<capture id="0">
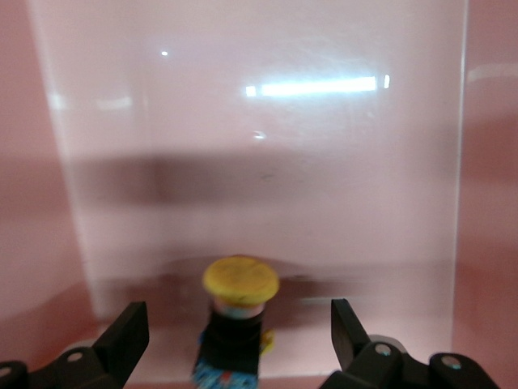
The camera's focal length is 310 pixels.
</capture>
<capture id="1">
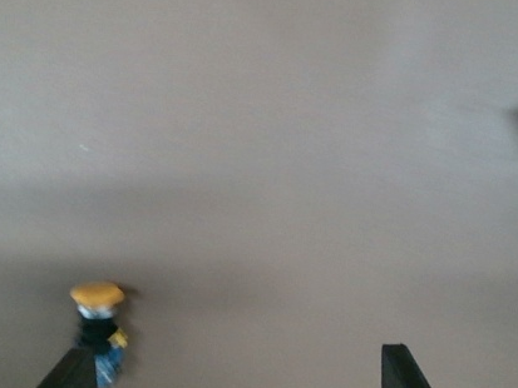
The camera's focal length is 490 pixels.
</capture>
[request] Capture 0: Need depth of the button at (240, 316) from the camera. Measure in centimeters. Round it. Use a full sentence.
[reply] Judging by eye, the button at (240, 316) is 16 cm from the camera.
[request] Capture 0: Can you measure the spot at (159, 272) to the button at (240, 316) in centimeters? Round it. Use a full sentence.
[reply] The direct distance between the spot at (159, 272) and the button at (240, 316) works out to 6 cm.
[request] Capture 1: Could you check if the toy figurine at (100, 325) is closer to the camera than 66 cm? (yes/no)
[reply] yes
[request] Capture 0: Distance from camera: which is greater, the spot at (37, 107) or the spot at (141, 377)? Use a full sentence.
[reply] Of the pair the spot at (37, 107) and the spot at (141, 377), the one farther out is the spot at (141, 377).
